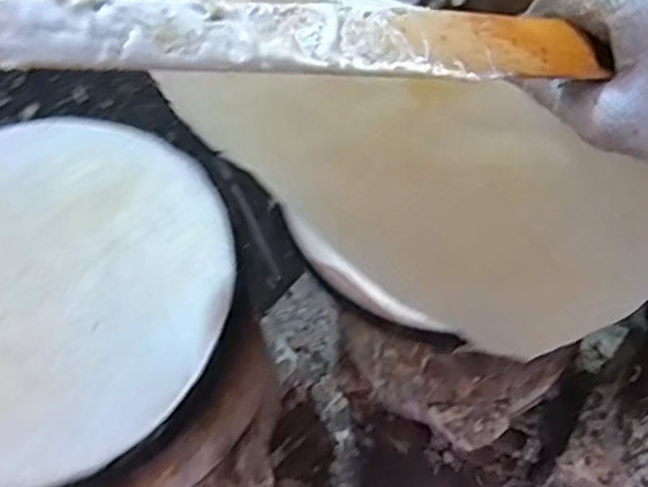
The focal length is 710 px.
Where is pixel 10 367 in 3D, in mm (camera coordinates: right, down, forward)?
(-279, 111, 675)

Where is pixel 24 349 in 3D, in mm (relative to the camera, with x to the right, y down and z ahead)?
(-269, 96, 682)

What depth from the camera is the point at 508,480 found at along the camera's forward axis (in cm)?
147.3

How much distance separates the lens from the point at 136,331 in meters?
0.69

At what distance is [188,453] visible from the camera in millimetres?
810

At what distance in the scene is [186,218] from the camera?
0.73 metres

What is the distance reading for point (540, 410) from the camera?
3.583 feet

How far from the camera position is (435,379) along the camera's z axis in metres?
0.88

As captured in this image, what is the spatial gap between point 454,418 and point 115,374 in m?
0.45

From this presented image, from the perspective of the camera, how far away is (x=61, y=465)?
25.01 inches

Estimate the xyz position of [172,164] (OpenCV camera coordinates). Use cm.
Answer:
(-15.5, -8.3, 76.3)

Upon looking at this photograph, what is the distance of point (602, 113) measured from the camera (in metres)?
0.30

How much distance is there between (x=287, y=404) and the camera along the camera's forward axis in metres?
1.15
